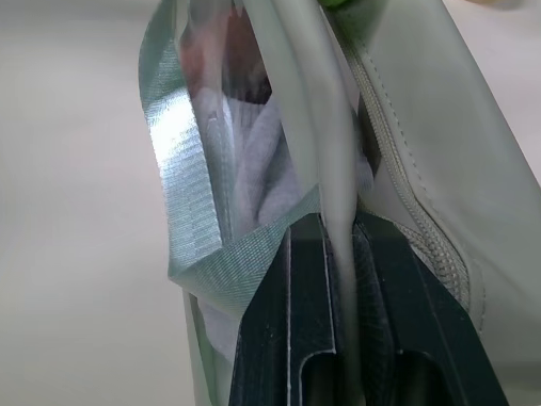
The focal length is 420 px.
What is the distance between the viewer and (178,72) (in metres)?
0.18

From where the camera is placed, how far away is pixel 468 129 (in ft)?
0.35

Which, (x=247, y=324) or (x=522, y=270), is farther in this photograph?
(x=522, y=270)

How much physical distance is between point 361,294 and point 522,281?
0.146 ft

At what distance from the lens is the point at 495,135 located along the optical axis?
10.4 centimetres

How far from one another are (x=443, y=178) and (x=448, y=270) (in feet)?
0.08

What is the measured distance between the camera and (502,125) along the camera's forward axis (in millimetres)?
106

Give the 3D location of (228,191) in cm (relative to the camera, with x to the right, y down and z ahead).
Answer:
(-1.5, -0.4, 15.6)

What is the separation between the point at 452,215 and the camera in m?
0.10

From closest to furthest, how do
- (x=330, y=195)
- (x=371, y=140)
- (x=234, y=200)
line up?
(x=330, y=195)
(x=371, y=140)
(x=234, y=200)

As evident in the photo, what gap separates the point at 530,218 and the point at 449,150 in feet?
0.08

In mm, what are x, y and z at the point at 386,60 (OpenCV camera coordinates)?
(34, -42, 121)

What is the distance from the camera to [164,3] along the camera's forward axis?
0.590ft

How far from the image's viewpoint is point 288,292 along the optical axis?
0.218 feet

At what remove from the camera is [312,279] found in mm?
67

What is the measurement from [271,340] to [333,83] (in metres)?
0.06

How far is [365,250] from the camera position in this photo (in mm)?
73

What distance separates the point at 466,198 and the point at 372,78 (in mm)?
45

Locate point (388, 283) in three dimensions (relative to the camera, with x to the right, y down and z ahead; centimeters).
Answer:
(1.9, 1.3, 6.5)

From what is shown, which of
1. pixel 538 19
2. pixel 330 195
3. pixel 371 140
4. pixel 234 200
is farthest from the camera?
pixel 538 19

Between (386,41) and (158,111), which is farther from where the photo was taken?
(158,111)

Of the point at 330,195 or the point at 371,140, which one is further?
the point at 371,140

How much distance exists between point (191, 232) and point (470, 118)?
98mm
